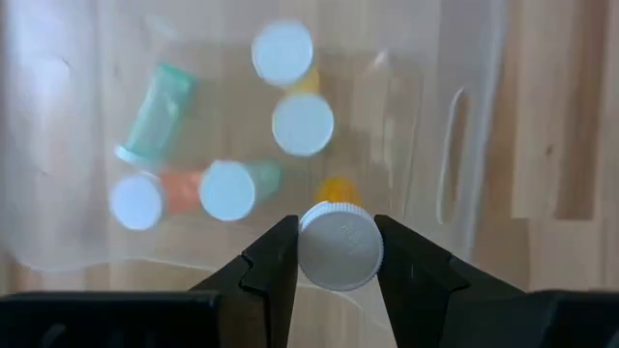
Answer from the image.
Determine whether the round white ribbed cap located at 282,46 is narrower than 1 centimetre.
No

